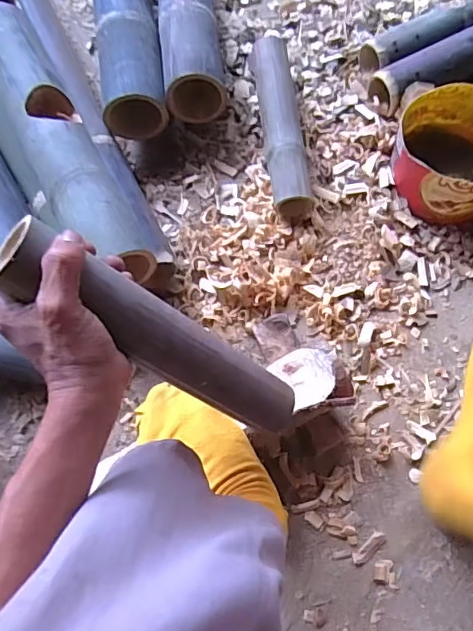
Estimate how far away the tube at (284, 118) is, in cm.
69.9
